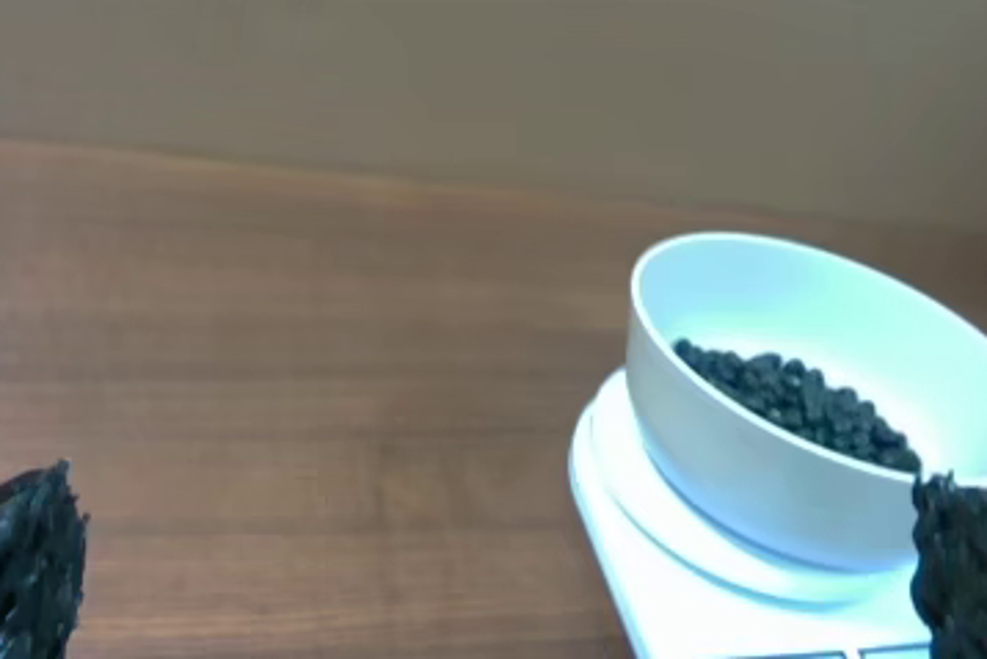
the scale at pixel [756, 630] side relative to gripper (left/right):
right
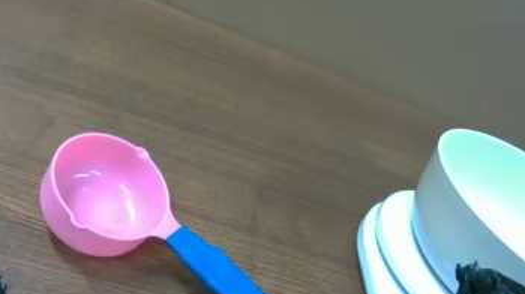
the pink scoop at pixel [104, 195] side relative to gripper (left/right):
left
